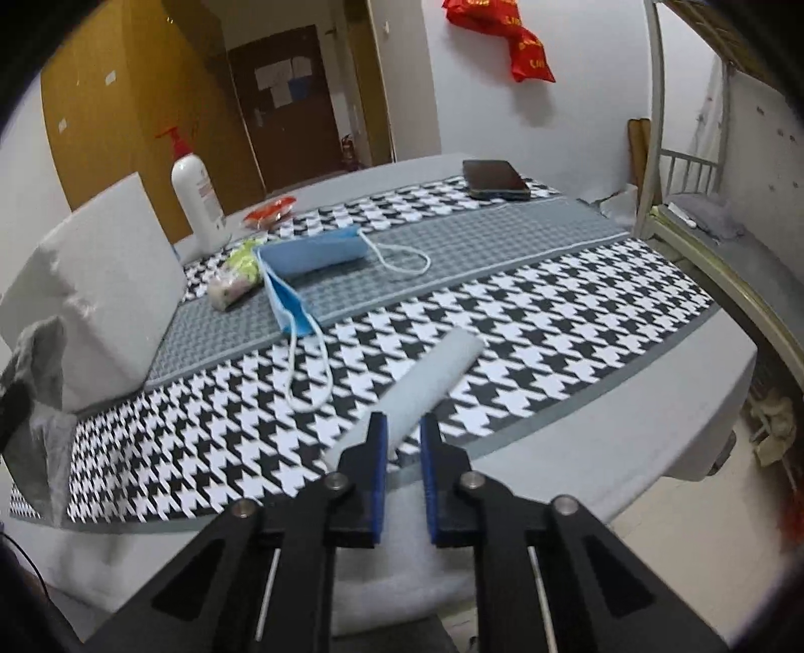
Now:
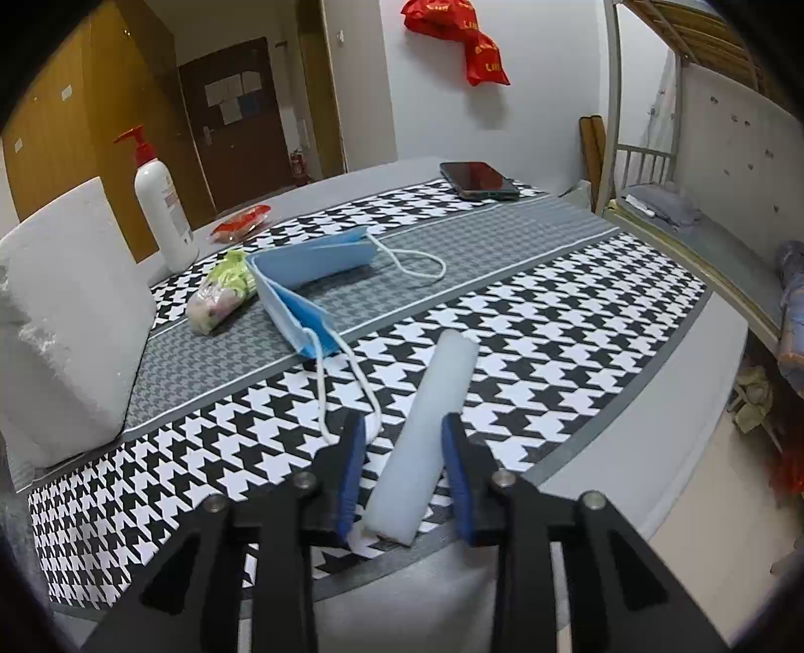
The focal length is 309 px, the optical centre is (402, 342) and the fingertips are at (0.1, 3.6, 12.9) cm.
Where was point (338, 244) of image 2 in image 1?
[334, 240]
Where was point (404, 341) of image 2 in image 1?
[372, 328]
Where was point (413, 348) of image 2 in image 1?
[377, 334]
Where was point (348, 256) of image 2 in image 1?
[343, 250]
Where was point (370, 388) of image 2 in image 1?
[329, 364]
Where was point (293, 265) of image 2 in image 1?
[295, 256]
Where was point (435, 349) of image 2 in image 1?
[394, 338]
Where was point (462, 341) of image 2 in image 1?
[419, 332]
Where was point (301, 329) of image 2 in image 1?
[283, 312]
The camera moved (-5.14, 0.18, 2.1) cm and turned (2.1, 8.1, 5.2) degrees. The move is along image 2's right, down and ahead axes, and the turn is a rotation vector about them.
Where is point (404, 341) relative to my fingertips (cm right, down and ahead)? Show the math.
In image 1: (372, 328)
Lens distortion: small
Without the rotation = (372, 328) rotated by (-2.1, -8.1, -5.2) degrees = (326, 344)
Shift in x = 326 - 404 = -78 px
Pixels from centre = 326 - 402 = -76 px
Depth = (focal length × move right - pixels from centre × move ahead) / shift = (309 × (-5.14) - (-76) × 2.1) / (-78) = (-1588.26 - (-159.6)) / (-78) = -1428.66 / (-78) = 18.3 cm
Right of the camera = (x - centre x) × depth / focal length = (404 - 402) × 18.3 / 309 = 0.1 cm
Down from the camera = (y - centre y) × depth / focal length = (341 - 342) × 18.3 / 309 = -0.1 cm
Offset = (right, down, depth) - fingertips = (0.1, -0.1, 18.3) - (0.1, 3.6, 12.9) = (0.0, -3.7, 5.4) cm
Between the fingers? no
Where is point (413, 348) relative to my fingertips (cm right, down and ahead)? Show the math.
In image 1: (377, 334)
Lens distortion: small
Without the rotation = (377, 334) rotated by (-2.1, -8.1, -5.2) degrees = (332, 350)
Shift in x = 332 - 413 = -81 px
Pixels from centre = 332 - 402 = -70 px
Depth = (focal length × move right - pixels from centre × move ahead) / shift = (309 × (-5.14) - (-70) × 2.1) / (-81) = (-1588.26 - (-147)) / (-81) = -1441.26 / (-81) = 17.8 cm
Right of the camera = (x - centre x) × depth / focal length = (413 - 402) × 17.8 / 309 = 0.6 cm
Down from the camera = (y - centre y) × depth / focal length = (348 - 342) × 17.8 / 309 = 0.3 cm
Offset = (right, down, depth) - fingertips = (0.6, 0.3, 17.8) - (0.1, 3.6, 12.9) = (0.5, -3.3, 4.9) cm
Between the fingers? no
